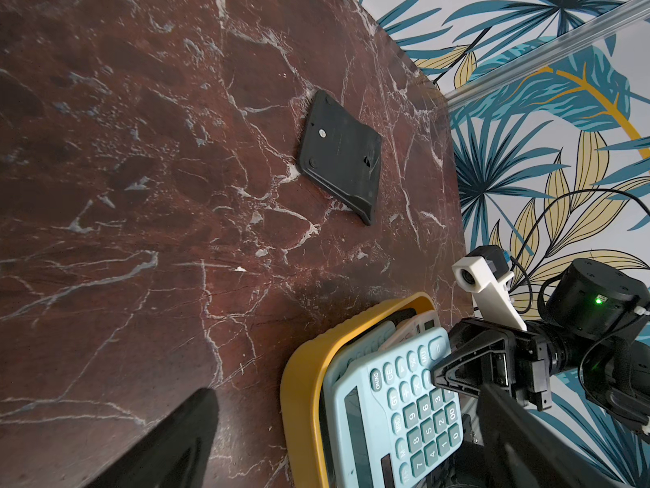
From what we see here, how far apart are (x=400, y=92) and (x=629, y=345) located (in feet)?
1.634

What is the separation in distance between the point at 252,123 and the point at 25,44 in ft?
0.483

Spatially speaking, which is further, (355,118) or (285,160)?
(355,118)

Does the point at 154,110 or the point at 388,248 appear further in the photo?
the point at 388,248

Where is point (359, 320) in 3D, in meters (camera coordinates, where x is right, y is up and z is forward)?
(0.039, -0.077, 0.295)

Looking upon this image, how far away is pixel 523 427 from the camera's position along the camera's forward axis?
69mm

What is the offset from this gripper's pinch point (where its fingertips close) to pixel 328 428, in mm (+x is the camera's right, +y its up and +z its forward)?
(-5, -84, 118)

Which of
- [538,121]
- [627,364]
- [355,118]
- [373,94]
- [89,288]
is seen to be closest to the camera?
[89,288]

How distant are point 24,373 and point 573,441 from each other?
92.7 cm

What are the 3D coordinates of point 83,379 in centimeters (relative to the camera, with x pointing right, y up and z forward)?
(-14.3, -7.5, 17.5)

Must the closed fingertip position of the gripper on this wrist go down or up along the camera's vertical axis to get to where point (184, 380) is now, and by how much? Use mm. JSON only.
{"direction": "down", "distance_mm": 45}

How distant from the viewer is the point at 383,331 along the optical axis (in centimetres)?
30.4

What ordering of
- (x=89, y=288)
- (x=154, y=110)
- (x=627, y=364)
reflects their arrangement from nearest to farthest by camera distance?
(x=89, y=288) → (x=154, y=110) → (x=627, y=364)

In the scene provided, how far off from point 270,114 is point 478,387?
33.8 cm

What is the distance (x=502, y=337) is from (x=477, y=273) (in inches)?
2.41

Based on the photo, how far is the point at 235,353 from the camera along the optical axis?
0.240 metres

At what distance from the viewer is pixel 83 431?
0.173 m

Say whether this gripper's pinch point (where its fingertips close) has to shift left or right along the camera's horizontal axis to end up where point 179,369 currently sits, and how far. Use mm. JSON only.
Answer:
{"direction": "left", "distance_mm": 114}

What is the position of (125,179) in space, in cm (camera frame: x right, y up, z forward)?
(-13.8, 4.2, 20.2)

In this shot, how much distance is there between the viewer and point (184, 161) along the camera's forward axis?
23.1cm

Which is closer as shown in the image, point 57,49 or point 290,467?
point 57,49

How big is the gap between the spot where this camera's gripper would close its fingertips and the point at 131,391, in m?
0.168

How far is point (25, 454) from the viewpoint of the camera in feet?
0.515

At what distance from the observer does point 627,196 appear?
1.726ft

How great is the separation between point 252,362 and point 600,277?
34.7 cm

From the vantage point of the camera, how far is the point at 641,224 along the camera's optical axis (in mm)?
508

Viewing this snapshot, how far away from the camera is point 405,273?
1.509ft
